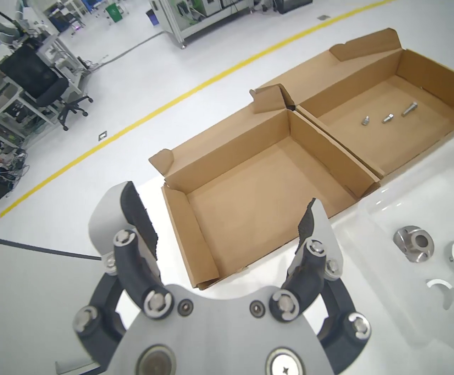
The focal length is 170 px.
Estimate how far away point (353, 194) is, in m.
0.298
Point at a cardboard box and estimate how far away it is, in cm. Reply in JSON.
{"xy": [238, 189], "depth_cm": 37.8}
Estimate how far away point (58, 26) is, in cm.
398.0
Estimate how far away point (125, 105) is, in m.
2.152
